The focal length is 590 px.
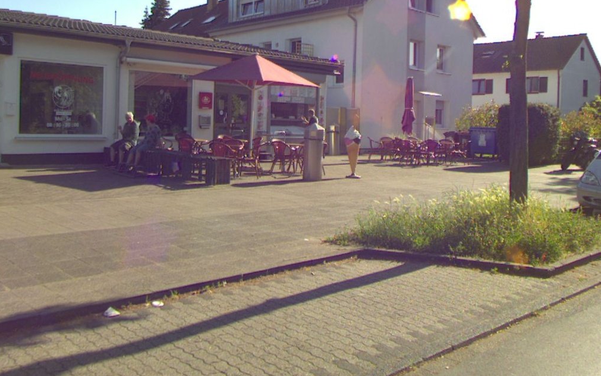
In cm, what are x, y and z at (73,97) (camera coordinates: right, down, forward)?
(-582, -221, 1444)

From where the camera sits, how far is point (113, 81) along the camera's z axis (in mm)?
15228

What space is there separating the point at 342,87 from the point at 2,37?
55.8 feet

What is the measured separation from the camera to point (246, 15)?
3192cm

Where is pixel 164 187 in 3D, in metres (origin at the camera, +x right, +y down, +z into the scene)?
(-2.66, -0.01, 11.40)

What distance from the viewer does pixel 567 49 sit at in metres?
48.8

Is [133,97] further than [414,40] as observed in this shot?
No

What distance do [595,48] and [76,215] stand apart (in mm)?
52825

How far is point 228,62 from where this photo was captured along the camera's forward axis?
15066 millimetres

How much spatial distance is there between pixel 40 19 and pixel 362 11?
15.9 m

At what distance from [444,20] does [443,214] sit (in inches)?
994

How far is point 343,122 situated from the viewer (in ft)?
84.5

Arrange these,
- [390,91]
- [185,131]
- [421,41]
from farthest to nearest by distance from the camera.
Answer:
1. [421,41]
2. [390,91]
3. [185,131]

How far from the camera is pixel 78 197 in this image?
9561 mm

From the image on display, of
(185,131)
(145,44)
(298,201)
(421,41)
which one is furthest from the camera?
(421,41)

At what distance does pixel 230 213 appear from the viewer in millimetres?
8548

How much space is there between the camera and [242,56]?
1515 centimetres

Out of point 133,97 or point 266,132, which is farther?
point 266,132

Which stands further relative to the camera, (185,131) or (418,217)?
(185,131)

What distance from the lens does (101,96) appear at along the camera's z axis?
50.5 feet

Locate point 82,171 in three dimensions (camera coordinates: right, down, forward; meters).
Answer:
(-4.93, -0.33, 12.86)

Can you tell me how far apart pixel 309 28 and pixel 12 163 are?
18.2 meters

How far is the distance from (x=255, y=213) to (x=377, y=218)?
6.42 ft
